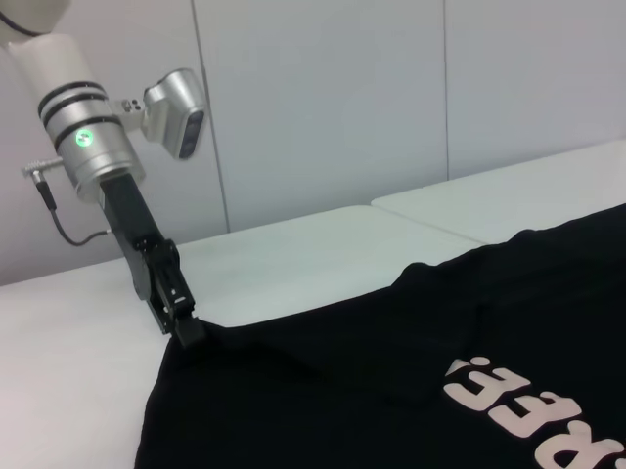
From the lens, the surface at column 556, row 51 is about 105.0 centimeters away.
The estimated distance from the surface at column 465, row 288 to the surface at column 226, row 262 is 30.3 centimeters.
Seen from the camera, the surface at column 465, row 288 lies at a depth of 56.2 centimeters.
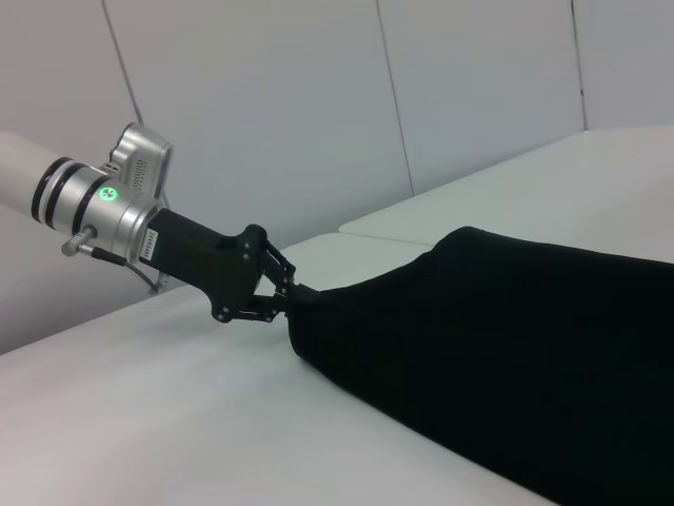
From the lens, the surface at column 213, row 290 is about 53.2 centimeters away.
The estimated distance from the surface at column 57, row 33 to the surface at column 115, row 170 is 32.2 centimeters.
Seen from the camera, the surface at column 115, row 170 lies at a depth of 57.1 centimeters.
